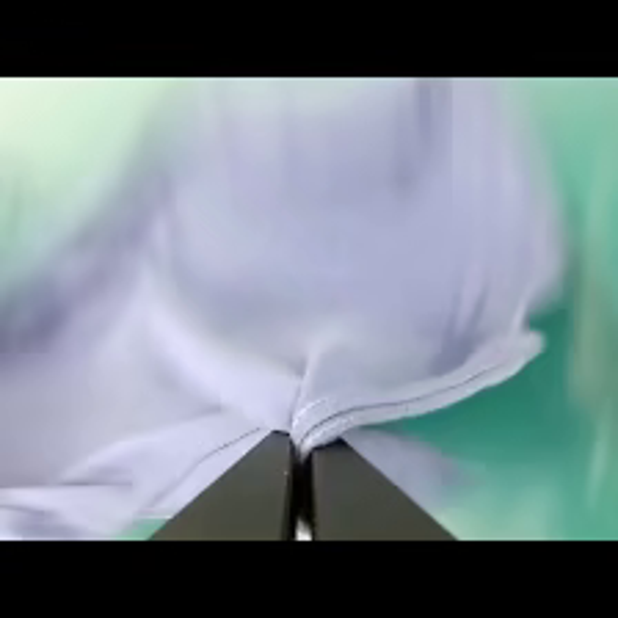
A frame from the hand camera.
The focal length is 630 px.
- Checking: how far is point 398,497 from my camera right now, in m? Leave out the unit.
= 0.120
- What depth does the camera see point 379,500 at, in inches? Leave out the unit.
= 4.7
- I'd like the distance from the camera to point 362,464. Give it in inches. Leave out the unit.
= 5.4
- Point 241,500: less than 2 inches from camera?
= no
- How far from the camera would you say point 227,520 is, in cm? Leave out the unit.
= 11.0
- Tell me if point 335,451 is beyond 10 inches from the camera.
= no
